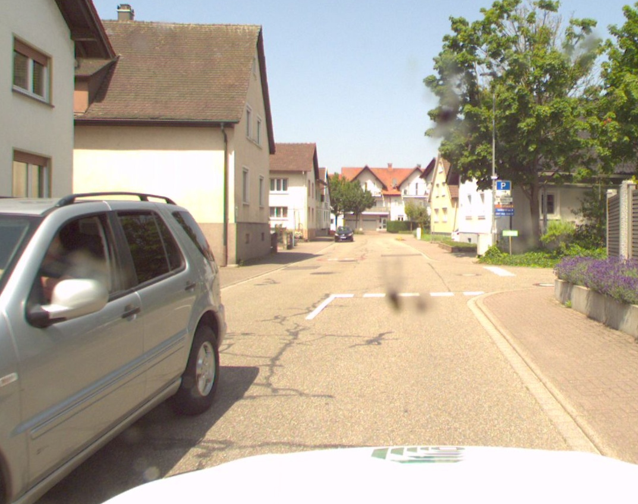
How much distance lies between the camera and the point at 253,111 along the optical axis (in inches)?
1018

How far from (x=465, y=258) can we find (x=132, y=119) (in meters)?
14.2

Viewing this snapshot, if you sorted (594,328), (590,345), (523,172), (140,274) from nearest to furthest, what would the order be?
(140,274), (590,345), (594,328), (523,172)

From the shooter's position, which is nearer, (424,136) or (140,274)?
(140,274)

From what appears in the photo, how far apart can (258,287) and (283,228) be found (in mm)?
28562

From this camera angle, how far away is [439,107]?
24.4m

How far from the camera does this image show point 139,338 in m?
3.79

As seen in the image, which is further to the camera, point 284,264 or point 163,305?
point 284,264

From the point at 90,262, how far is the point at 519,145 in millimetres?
21509

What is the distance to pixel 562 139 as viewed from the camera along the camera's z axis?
68.5 feet

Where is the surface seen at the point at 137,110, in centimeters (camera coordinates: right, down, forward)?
(-646, -517, 2235)

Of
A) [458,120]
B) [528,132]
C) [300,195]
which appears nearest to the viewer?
[528,132]

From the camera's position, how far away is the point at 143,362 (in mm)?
3868

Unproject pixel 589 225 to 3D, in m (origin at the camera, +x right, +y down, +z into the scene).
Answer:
(14.57, -1.38, 28.98)

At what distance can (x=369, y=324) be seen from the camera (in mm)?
8807

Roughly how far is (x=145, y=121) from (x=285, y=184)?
3089cm

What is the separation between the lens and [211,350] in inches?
207

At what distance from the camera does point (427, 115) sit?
2474 centimetres

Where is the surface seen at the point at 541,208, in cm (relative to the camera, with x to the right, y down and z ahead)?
(1201, -226, 2933)

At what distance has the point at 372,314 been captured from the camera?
9826mm

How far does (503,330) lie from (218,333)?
13.8 feet

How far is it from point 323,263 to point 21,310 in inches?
843

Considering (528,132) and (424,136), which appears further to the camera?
(424,136)
